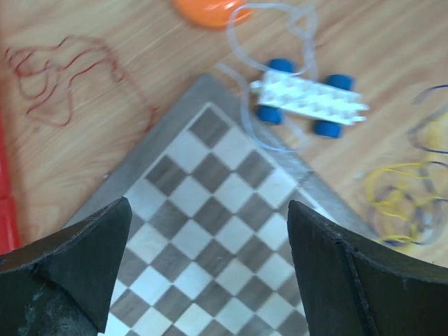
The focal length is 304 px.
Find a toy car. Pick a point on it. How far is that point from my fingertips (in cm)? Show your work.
Where the fingertips would meet: pixel (207, 206), depth ≈ 14.9 cm
Toy car: pixel (310, 98), depth ≈ 29.2 cm
Ahead = object depth - fingertip depth = 29.2 - 14.9 = 14.3 cm
Right of the fingertips ≈ 9.8 cm
Down from the fingertips ≈ -8.7 cm
Distance = √(ahead² + right² + down²) = √(14.3² + 9.8² + (-8.7)²) = 19.4 cm
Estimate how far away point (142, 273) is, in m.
0.30
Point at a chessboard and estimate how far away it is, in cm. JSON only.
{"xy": [217, 176], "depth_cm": 29.4}
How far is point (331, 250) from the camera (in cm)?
9.4
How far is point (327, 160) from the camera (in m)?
0.33
